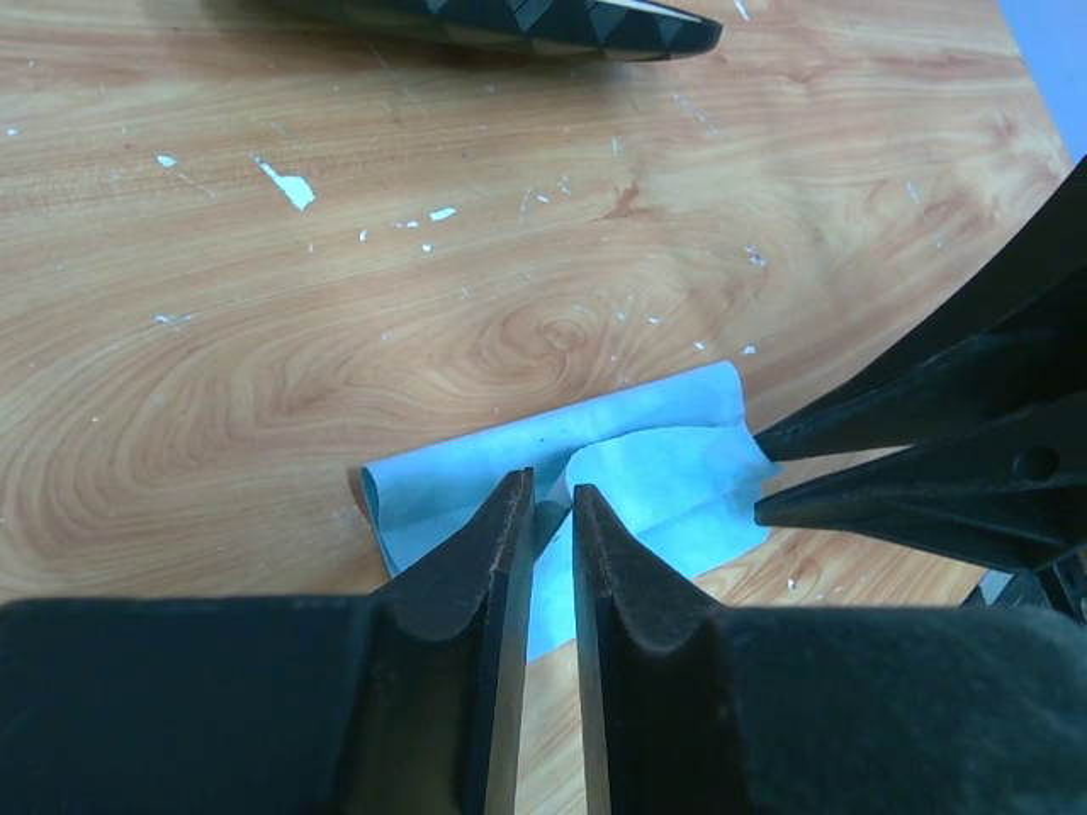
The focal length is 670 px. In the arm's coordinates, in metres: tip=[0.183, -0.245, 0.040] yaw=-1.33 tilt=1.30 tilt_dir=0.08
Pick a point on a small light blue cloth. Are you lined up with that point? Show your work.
Small light blue cloth: pixel (663, 484)
Where the gripper would land if it went straight down: (487, 521)
Gap right in the image ≈ 0.054 m
Gap up in the image ≈ 0.018 m
Image right, in the arm's axes = (cos(yaw), sin(yaw)) = (cos(-1.33), sin(-1.33)) = (0.238, -0.971)
Image up, in the arm's axes = (-sin(yaw), cos(yaw)) = (0.971, 0.238)
Move = gap right * image right + gap up * image up = 0.054 * (0.238, -0.971) + 0.018 * (0.971, 0.238) = (0.030, -0.048) m
Goal = tip + move = (0.183, -0.245) + (0.030, -0.048) = (0.213, -0.293) m
Length of the move = sqrt(0.030^2 + (-0.048)^2) = 0.057 m
Lined up (within 0.02 m)? 0.057 >= 0.02, so no
